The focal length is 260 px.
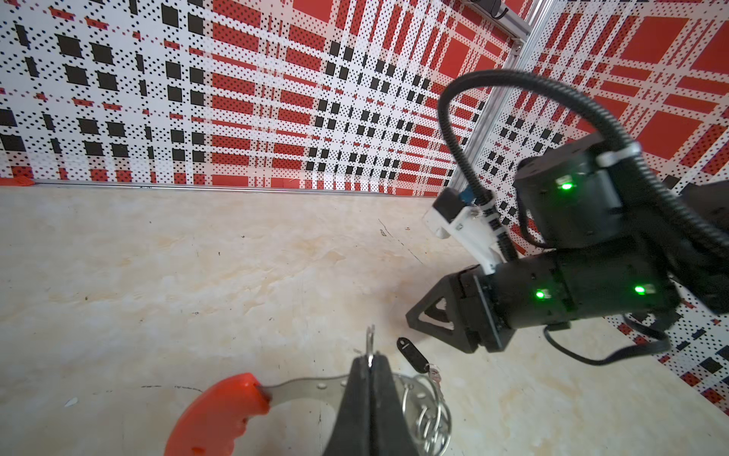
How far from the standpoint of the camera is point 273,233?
42.9 centimetres

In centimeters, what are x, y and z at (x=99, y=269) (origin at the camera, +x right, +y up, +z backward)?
(-30.4, -4.6, -28.6)

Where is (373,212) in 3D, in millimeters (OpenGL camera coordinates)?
(7, 29, -599)

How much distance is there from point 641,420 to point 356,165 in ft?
2.17

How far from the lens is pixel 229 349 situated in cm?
26.0

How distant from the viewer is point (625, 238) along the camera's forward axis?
0.18 meters

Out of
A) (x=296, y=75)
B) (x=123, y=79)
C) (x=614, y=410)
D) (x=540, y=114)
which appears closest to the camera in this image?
(x=614, y=410)

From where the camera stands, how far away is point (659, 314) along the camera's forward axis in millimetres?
175

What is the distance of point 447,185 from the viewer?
34.62 inches

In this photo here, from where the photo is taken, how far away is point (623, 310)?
0.18m

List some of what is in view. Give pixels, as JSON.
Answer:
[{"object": "red sleeve", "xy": [220, 414]}, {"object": "keyring", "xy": [304, 387]}]

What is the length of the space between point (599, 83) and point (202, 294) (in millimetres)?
853

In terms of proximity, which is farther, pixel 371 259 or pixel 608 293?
pixel 371 259

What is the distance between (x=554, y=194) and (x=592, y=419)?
1.089 feet

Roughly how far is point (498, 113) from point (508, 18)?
0.733 ft

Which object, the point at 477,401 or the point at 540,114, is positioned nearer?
the point at 477,401

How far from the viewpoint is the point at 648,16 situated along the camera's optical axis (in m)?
0.51

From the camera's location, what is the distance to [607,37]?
56.3 centimetres
